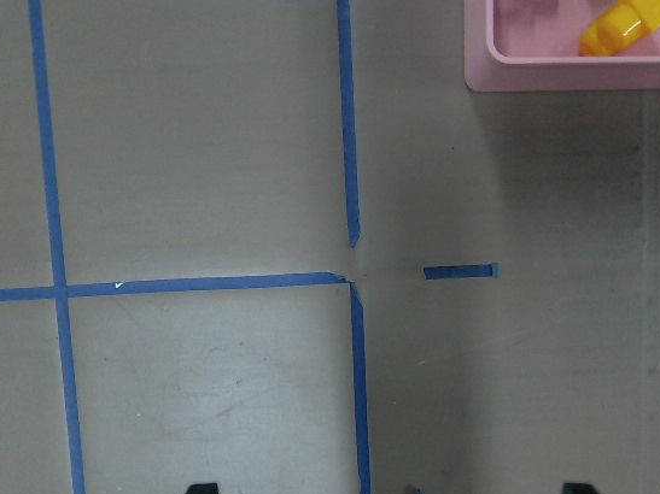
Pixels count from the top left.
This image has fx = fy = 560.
<question>In the gripper frame, how far must I translate up or down so I'm aligned with the box at pixel column 565, row 75? Answer in a sentence.</question>
<answer>Aligning the fingers with the box at pixel column 565, row 75, as seen in the wrist camera, takes a vertical move of 18.4 cm up.</answer>
<question>Given the wrist camera frame, should the end effector be moved up or down to point directly at the yellow block at pixel column 631, row 27? Answer in a sentence.</question>
<answer>Per the wrist feed, pointing the jaws at the yellow block at pixel column 631, row 27 needs a move up.</answer>
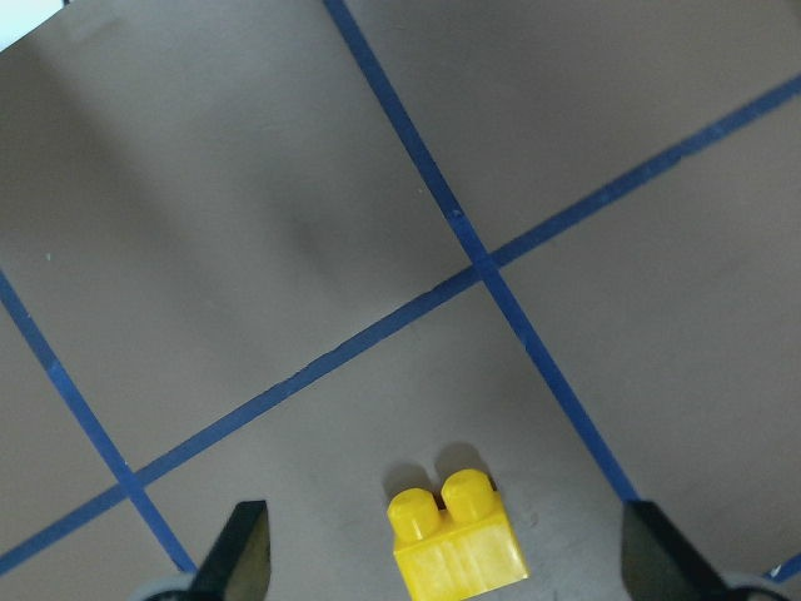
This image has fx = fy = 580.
<question>In the gripper frame, how far must I translate up or down so I'm aligned with the yellow block at pixel column 456, row 540? Answer in a sentence.</question>
<answer>Aligning the fingers with the yellow block at pixel column 456, row 540, as seen in the wrist camera, takes a vertical move of 8.1 cm down.</answer>
